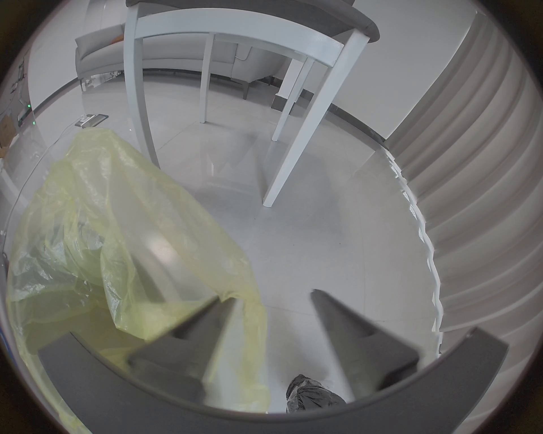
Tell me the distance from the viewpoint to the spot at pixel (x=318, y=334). ~28.7 centimeters
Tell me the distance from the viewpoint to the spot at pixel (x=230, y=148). ~50.6 centimeters
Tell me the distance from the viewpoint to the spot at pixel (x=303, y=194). ~50.1 centimeters
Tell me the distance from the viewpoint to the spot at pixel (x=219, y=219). ~35.9 centimeters
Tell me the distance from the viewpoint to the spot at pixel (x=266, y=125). ~68.0 centimeters
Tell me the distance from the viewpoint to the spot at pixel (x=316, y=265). ~38.0 centimeters
